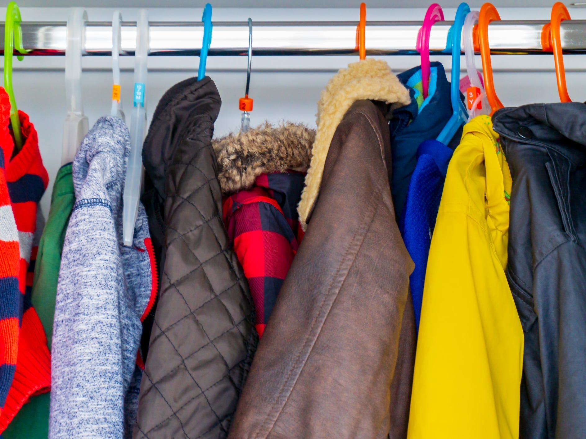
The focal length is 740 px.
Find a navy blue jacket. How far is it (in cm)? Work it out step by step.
Position in the image: (423, 212)
Opposite edges: (416, 328), (434, 139)
Span in the image = √((434 - 416)² + (328 - 139)²) = 190 px
True span ≈ 15.6 cm
Depth = focal length · true span / span in the image = 740 · 15.6 / 190 = 60.8 cm
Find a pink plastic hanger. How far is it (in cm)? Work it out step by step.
Position in the image: (425, 43)
Opposite edges: (423, 98), (432, 4)
Span in the image = √((432 - 423)² + (98 - 4)²) = 94 px
True span ≈ 8.6 cm
Depth = focal length · true span / span in the image = 740 · 8.6 / 94 = 67.7 cm
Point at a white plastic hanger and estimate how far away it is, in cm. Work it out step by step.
Position in the image: (136, 130)
Opposite edges: (129, 244), (145, 9)
Span in the image = √((145 - 129)² + (244 - 9)²) = 236 px
True span ≈ 21.3 cm
Depth = focal length · true span / span in the image = 740 · 21.3 / 236 = 66.8 cm
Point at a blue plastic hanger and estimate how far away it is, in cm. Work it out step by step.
Position in the image: (205, 41)
Opposite edges: (201, 80), (209, 3)
Span in the image = √((209 - 201)² + (80 - 3)²) = 77 px
True span ≈ 7.0 cm
Depth = focal length · true span / span in the image = 740 · 7.0 / 77 = 67.3 cm
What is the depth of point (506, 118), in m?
0.607
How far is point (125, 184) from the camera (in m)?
0.647
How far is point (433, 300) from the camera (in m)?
0.556
